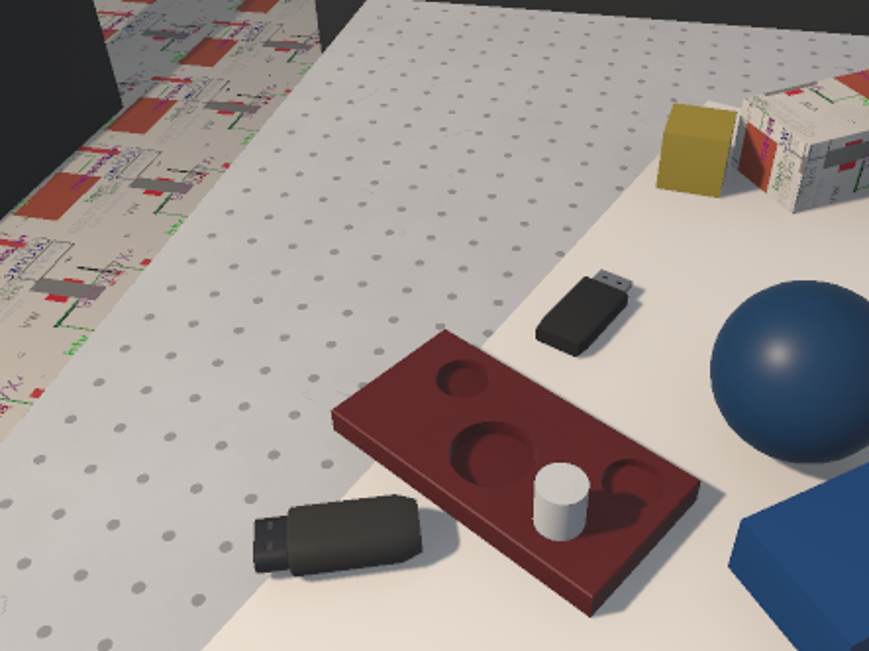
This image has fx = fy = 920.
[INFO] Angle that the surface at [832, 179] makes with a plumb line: 0°
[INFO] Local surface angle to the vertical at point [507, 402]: 90°
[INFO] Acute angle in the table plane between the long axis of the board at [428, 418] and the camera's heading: 44°
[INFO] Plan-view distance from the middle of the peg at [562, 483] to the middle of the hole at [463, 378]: 6.6 cm
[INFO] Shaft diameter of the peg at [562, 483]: 1.5 cm
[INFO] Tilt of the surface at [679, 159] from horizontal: 90°
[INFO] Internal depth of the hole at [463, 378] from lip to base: 0.4 cm
